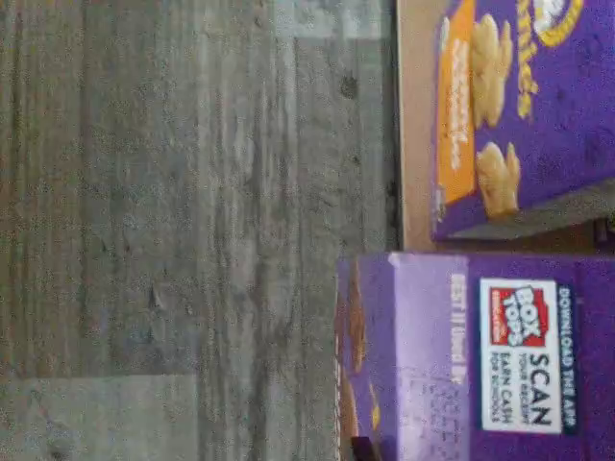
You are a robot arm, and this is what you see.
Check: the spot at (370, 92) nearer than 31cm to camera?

Nope

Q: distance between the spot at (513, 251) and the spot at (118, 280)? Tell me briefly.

The actual distance between the spot at (513, 251) and the spot at (118, 280) is close to 27.2cm.

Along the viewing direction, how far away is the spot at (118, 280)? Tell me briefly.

The spot at (118, 280) appears at a camera distance of 41.6cm.

